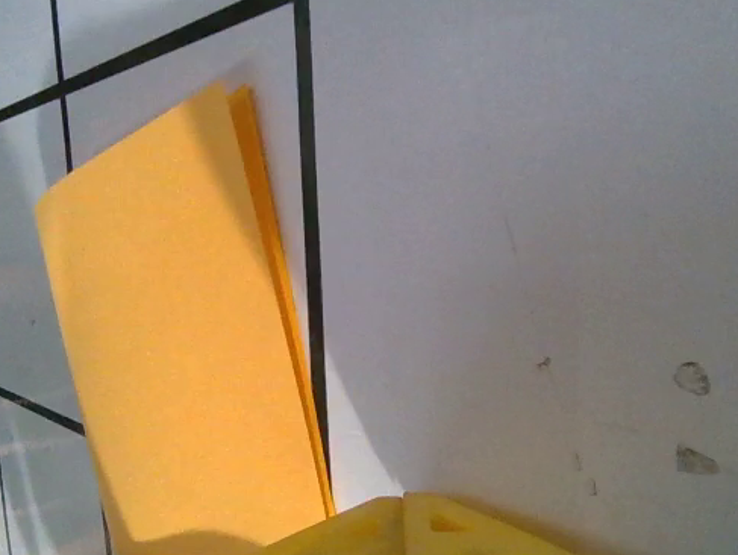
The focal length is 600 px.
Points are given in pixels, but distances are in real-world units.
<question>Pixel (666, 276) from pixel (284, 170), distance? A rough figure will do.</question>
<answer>They're about 3 inches apart.</answer>
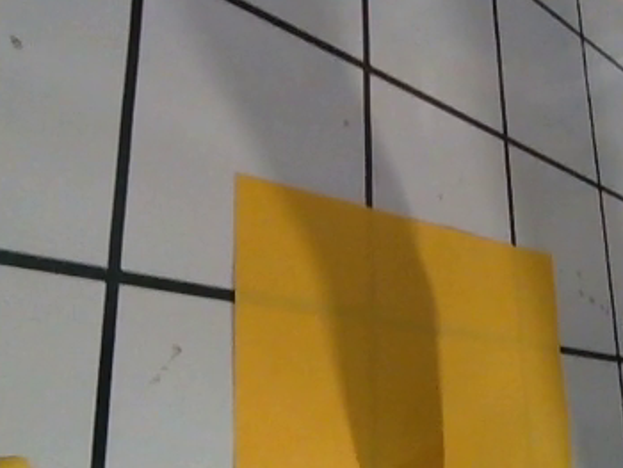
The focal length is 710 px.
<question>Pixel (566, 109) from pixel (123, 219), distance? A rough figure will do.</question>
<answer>They're about 12 inches apart.</answer>
